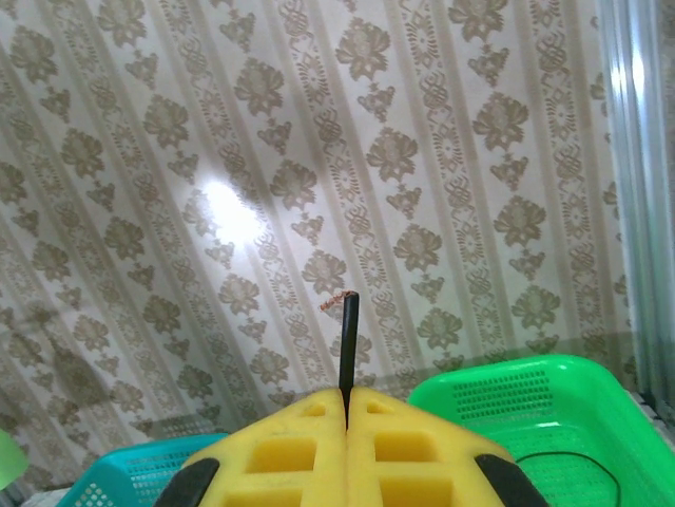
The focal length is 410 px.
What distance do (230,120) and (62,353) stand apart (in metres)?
0.517

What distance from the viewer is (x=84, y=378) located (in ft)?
2.394

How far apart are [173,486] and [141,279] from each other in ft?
2.162

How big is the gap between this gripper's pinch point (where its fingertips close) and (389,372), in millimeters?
591

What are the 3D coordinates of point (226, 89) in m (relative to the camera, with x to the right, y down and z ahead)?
(-0.150, -0.215, 0.539)

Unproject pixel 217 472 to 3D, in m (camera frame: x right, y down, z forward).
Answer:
(-0.018, 0.033, 0.061)

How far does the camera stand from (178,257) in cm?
62.9

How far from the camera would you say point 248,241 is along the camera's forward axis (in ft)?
1.997

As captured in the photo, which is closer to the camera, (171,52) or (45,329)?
(171,52)

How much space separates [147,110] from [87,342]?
415 mm

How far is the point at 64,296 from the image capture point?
0.675m

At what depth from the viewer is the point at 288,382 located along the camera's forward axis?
0.686 m

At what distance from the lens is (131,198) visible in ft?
1.982

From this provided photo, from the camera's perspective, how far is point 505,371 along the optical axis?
0.587 meters

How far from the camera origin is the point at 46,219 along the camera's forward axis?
0.631m

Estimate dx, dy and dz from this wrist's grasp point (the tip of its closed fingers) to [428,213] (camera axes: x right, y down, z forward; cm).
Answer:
(12.0, -9.0, 47.4)

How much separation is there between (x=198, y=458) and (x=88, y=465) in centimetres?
95.9

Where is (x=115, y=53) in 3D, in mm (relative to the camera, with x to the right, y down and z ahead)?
(-297, -263, 537)

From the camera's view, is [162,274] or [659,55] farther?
[162,274]

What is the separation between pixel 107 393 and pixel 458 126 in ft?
2.418

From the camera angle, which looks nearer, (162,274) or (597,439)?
(597,439)

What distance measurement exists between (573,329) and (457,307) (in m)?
0.173

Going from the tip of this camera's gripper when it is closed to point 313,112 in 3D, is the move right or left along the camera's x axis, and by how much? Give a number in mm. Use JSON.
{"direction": "left", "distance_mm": 36}

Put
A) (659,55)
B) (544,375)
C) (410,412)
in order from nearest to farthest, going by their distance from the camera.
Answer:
1. (410,412)
2. (659,55)
3. (544,375)

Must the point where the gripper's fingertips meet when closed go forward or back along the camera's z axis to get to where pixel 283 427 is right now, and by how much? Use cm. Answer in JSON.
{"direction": "back", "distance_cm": 2.0}

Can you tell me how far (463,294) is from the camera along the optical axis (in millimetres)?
602

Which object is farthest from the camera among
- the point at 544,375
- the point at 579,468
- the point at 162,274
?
the point at 162,274
